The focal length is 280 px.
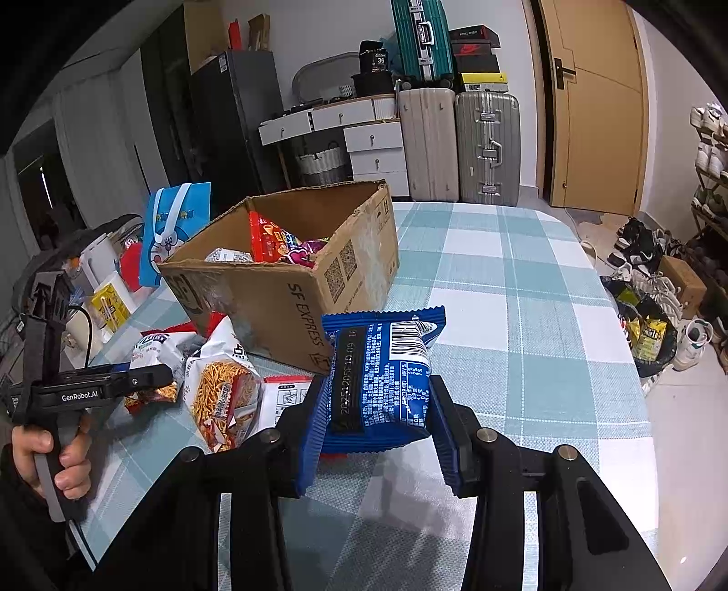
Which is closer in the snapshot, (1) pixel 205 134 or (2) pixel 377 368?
(2) pixel 377 368

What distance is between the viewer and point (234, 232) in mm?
289

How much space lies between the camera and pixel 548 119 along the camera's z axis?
4.376ft

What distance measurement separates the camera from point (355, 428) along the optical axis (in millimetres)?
98

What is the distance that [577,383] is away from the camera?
0.165 metres

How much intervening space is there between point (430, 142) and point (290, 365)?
1.619 m

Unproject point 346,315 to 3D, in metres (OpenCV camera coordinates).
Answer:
(-0.015, 0.001, 0.134)

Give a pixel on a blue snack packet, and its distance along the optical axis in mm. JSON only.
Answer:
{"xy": [382, 382], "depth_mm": 101}

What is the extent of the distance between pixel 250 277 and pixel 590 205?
2.331 metres

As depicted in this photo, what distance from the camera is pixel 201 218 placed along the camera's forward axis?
0.501 meters

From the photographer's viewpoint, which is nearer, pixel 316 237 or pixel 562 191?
pixel 316 237

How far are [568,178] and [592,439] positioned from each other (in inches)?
82.49

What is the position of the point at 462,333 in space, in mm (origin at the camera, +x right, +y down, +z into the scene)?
(70, 15, 225)

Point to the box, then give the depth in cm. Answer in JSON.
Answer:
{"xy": [291, 296], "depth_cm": 15.3}

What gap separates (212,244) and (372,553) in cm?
31.2

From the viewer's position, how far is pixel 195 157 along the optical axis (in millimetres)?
1880

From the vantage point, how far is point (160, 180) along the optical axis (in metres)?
2.150

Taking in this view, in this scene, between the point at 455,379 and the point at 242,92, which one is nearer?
the point at 455,379

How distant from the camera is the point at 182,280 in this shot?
19.5 centimetres
